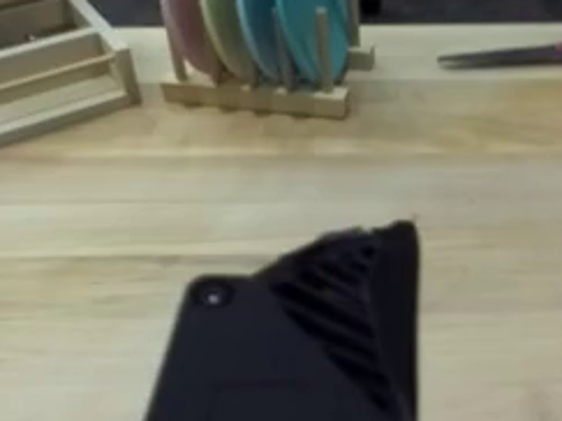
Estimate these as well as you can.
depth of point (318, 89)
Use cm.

54.3 cm

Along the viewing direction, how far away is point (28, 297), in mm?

443 mm

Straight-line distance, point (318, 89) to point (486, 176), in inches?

5.0 in

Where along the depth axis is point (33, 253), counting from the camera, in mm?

469 mm

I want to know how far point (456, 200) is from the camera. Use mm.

467 mm

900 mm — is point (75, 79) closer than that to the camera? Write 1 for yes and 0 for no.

1

